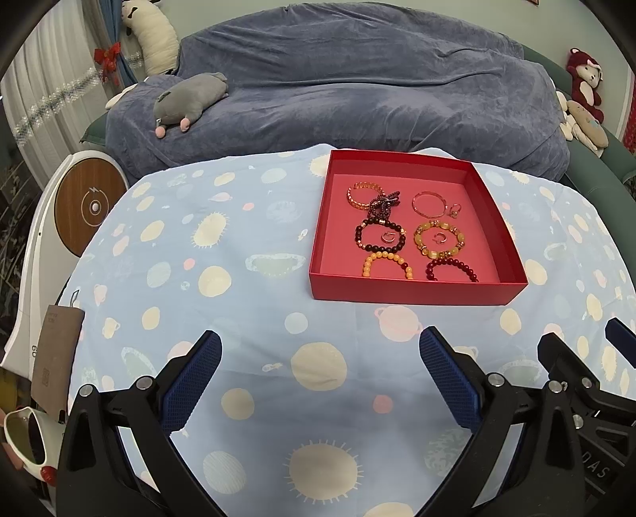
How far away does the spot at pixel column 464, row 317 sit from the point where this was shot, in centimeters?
Its depth is about 23.2 centimeters.

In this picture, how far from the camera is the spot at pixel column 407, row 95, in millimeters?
Close to 807 millimeters.

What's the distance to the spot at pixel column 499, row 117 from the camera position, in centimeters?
69.6 centimeters.

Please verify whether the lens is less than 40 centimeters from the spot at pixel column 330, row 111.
no

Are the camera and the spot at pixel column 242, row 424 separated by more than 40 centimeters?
no

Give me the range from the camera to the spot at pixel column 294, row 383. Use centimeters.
It's roughly 21.0 centimeters from the lens.

